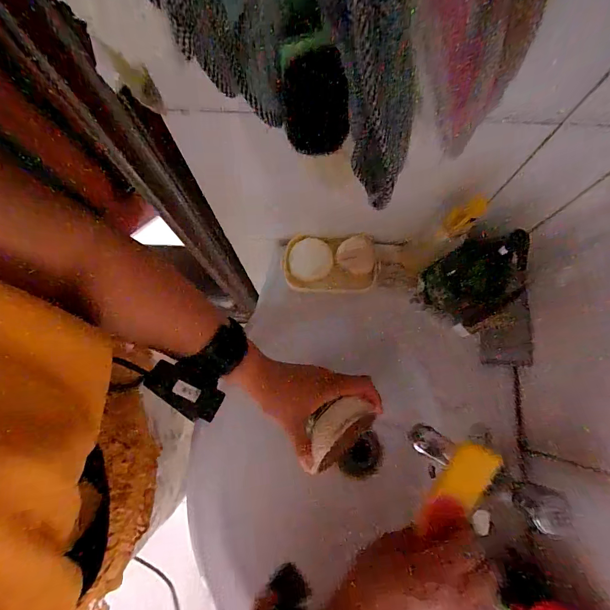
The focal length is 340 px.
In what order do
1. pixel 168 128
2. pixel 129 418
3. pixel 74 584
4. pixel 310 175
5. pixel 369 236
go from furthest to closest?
1. pixel 369 236
2. pixel 310 175
3. pixel 129 418
4. pixel 168 128
5. pixel 74 584

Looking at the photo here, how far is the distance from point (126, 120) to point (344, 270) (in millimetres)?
302

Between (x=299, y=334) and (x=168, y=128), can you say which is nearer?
(x=168, y=128)

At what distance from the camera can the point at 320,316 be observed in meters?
0.498

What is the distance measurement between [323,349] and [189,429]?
0.721 ft

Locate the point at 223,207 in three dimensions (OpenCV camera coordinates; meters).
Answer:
(-0.104, -0.126, 0.443)

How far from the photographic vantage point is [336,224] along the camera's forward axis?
47.7 cm

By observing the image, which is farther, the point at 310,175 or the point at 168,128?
the point at 310,175

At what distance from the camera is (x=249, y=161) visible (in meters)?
0.359

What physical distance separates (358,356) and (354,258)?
14.3cm

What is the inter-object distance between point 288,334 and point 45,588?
0.353 meters

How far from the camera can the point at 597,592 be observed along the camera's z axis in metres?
0.310

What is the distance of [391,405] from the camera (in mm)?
493

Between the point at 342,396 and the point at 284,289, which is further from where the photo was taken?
the point at 284,289

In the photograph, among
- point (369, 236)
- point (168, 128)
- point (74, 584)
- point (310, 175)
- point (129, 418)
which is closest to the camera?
point (74, 584)

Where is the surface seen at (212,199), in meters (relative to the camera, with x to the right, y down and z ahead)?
(-0.114, -0.130, 0.425)

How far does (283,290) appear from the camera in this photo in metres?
0.490

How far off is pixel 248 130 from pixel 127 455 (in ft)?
1.057

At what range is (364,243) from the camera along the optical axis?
1.572ft

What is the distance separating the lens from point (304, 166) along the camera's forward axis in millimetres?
367

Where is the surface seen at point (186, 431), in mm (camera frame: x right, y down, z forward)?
(-166, 177, 482)

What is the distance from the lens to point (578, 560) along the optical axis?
332mm

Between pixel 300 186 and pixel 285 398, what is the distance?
0.240 metres
